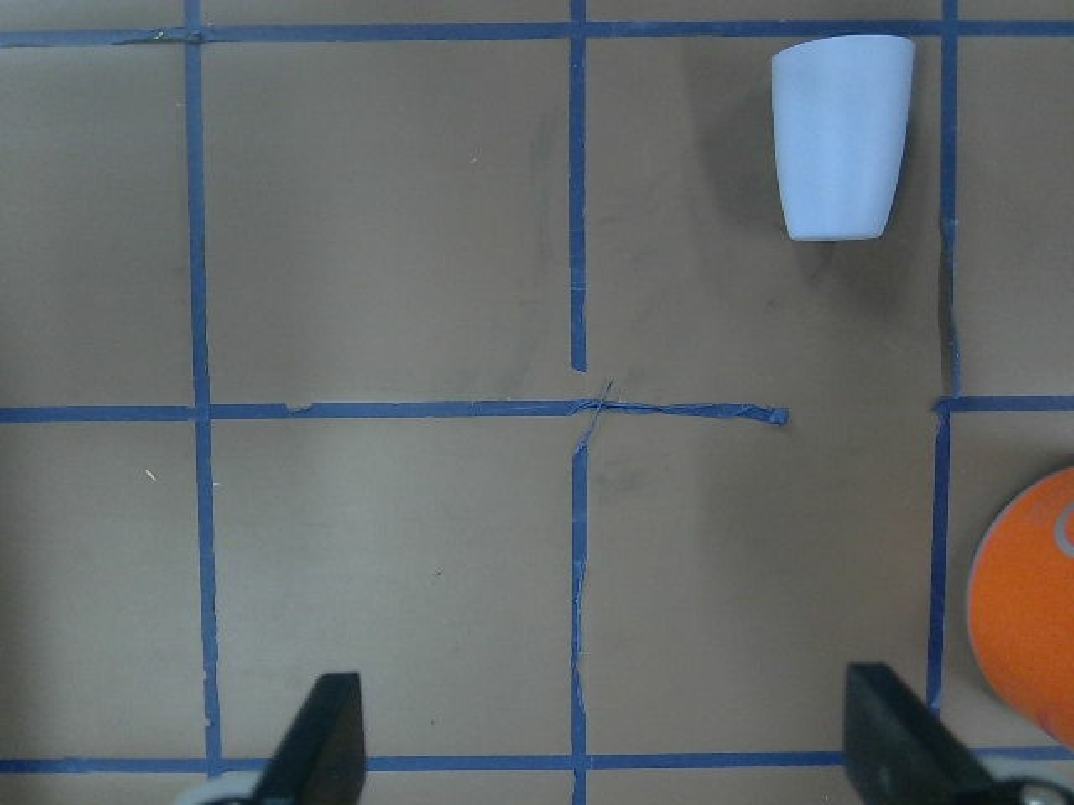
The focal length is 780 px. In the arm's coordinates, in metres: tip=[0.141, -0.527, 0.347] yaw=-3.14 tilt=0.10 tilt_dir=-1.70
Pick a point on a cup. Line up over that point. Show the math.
Cup: at (841, 88)
Going straight down, the gripper lands at: (557, 492)
Gap right in the image ≈ 0.157 m
Gap up in the image ≈ 0.228 m
Image right, in the arm's axes = (cos(yaw), sin(yaw)) = (cos(-3.14), sin(-3.14)) = (-1.000, -0.002)
Image up, in the arm's axes = (-sin(yaw), cos(yaw)) = (0.002, -1.000)
Move = gap right * image right + gap up * image up = 0.157 * (-1.000, -0.002) + 0.228 * (0.002, -1.000) = (-0.157, -0.228) m
New position = tip + move = (0.141, -0.527) + (-0.157, -0.228) = (-0.016, -0.755) m
Distance to move = sqrt((-0.157)^2 + (-0.228)^2) = 0.277 m
Lined up already (within 0.02 m)? 0.277 >= 0.02, so no
